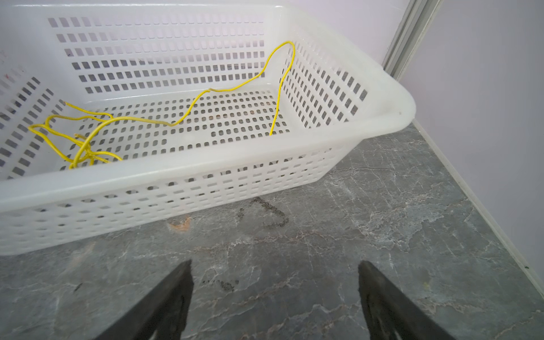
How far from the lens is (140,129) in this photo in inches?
9.47

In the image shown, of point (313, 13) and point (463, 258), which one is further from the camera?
point (313, 13)

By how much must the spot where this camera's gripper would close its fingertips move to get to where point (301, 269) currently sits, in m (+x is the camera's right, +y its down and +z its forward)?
(0.023, 0.032, 0.064)

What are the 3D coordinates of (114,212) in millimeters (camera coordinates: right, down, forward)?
(-106, 30, 125)

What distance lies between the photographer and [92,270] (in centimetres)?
14.8

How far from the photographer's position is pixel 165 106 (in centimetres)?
26.4

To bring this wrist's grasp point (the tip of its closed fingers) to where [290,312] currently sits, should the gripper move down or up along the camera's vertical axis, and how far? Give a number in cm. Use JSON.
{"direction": "down", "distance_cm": 5.2}

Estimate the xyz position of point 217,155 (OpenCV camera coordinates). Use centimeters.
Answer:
(-2.7, -0.4, 8.9)

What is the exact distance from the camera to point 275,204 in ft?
0.633

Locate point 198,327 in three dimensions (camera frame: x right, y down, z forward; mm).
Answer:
(-53, 106, 132)

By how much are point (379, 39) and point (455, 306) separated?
429mm

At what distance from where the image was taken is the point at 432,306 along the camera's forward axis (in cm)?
14.9

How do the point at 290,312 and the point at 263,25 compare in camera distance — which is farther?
the point at 263,25

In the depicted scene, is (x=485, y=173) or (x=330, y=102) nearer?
(x=330, y=102)

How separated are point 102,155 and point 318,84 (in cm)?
25.1

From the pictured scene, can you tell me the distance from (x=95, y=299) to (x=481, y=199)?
0.436 metres

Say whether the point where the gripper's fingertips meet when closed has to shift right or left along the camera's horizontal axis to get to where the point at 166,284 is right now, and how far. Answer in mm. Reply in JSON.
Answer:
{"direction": "left", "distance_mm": 41}

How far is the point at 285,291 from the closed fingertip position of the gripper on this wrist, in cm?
7.0

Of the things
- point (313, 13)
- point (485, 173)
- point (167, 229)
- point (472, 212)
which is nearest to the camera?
point (167, 229)

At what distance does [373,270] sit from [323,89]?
0.596 feet

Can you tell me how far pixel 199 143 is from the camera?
22.9 centimetres

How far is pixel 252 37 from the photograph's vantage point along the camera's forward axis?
27.6 cm

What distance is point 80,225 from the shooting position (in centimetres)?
13.0

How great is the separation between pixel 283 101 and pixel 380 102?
0.526ft

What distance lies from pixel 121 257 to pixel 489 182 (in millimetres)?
426

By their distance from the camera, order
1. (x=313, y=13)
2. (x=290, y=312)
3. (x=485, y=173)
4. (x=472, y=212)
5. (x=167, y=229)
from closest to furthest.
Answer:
(x=290, y=312), (x=167, y=229), (x=472, y=212), (x=485, y=173), (x=313, y=13)

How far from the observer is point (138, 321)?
0.059m
